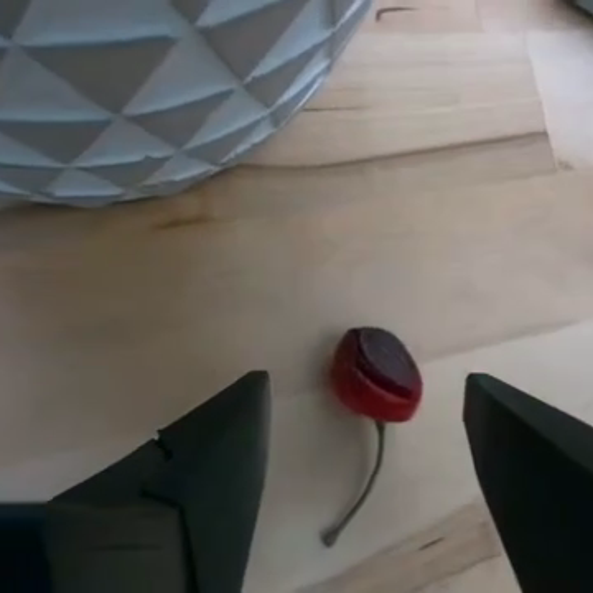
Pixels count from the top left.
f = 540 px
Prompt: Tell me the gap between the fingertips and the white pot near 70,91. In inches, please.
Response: 3.0

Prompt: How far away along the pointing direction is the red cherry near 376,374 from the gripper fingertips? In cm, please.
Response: 0.9

